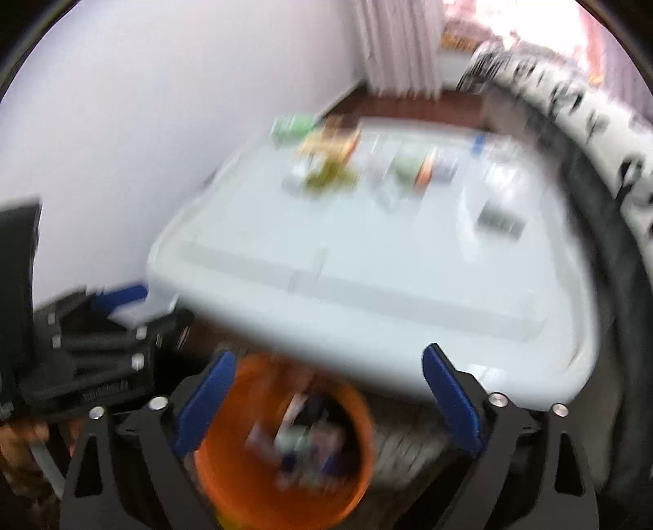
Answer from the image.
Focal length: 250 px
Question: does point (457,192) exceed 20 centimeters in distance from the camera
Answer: Yes.

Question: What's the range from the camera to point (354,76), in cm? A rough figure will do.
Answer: About 148 centimeters.

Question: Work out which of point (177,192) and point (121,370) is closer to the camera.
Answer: Point (121,370).

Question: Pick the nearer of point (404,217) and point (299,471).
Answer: Point (404,217).

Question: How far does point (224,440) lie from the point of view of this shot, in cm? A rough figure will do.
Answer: About 31 centimeters.

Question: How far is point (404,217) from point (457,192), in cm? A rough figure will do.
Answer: About 10 centimeters.

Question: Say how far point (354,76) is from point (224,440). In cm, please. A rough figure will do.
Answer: About 224 centimeters.

